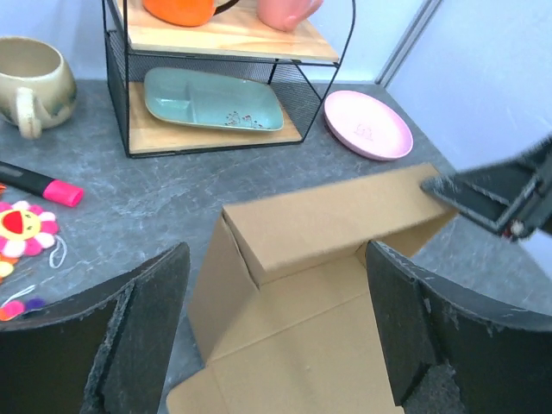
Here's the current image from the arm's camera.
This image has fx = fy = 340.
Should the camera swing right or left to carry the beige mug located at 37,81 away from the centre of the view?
right

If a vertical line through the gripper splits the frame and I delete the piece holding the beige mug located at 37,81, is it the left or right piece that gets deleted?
left

